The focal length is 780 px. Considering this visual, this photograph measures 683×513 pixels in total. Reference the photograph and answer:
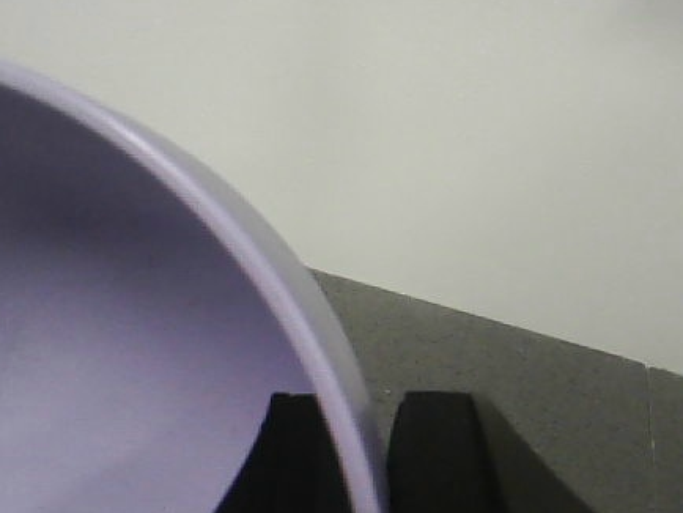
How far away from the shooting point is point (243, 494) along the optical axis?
0.300 ft

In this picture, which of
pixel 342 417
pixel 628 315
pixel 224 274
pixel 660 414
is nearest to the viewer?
pixel 342 417

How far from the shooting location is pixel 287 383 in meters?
0.15

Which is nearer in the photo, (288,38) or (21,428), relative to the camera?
(21,428)

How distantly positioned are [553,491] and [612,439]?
0.49m

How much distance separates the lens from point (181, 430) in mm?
163

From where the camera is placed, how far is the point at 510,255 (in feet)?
2.10

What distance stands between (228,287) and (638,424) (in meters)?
0.49

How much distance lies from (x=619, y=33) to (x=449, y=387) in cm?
28.1

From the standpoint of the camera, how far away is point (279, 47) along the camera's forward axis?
63.5 cm

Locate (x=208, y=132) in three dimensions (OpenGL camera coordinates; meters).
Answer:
(-0.115, 0.108, -0.685)

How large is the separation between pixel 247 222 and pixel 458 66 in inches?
20.64

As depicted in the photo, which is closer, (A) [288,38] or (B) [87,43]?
(A) [288,38]

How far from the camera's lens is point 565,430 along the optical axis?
54.1 centimetres

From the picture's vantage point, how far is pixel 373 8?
59.8 cm

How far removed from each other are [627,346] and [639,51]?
0.784 ft

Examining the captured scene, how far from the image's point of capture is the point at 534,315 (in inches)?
25.69

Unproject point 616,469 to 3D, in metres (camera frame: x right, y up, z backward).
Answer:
(0.180, -0.140, -0.510)

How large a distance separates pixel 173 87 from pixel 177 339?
55.7 cm

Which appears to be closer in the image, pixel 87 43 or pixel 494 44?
pixel 494 44

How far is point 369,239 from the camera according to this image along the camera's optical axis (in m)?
0.68

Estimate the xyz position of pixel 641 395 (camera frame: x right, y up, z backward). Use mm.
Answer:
(229, -106, -591)

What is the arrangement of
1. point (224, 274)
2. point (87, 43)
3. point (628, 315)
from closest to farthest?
1. point (224, 274)
2. point (628, 315)
3. point (87, 43)
